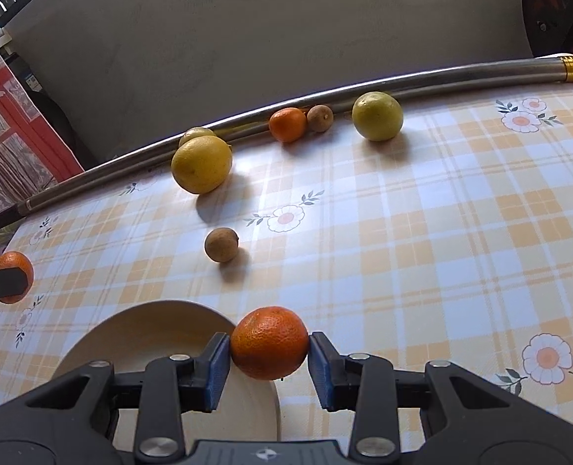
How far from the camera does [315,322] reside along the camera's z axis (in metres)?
0.23

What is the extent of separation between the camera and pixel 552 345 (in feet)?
0.52

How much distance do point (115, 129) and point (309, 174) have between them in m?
1.54

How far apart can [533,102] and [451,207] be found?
0.18m

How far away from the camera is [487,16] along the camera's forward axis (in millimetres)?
1047

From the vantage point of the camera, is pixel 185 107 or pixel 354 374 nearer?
pixel 354 374

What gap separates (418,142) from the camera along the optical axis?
1.023 feet

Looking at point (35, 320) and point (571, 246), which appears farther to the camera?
point (35, 320)

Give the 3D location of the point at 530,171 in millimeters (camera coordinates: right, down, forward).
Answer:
(192, -50, 242)

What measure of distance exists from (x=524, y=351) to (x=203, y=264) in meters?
0.24

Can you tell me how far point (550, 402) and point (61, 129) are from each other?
179.5cm

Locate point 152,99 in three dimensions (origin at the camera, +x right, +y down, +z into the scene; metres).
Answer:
(-0.572, -0.581, 1.449)

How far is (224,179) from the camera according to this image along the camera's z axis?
37.6 cm

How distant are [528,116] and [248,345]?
32.9 cm

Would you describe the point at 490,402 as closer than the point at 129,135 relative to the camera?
Yes

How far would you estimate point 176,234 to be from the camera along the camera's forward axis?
1.118ft

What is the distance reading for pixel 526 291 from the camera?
0.18 m

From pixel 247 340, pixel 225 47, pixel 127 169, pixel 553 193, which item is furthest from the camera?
pixel 225 47

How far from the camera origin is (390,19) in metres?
1.13

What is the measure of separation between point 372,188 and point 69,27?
1.56 m

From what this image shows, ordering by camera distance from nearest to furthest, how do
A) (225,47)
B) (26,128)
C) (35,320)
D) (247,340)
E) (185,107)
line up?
1. (247,340)
2. (35,320)
3. (26,128)
4. (225,47)
5. (185,107)

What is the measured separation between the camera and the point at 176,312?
0.24 meters

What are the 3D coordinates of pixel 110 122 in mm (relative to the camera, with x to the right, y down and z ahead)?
(-809, -522, 1532)
